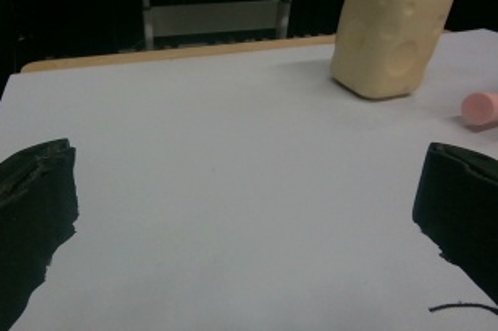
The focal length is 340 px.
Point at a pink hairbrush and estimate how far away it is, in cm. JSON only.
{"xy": [489, 106], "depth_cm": 31.2}
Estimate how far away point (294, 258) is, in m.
0.202
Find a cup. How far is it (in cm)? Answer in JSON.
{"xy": [395, 10], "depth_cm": 32.2}
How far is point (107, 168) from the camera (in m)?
0.266
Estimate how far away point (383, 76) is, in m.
0.357
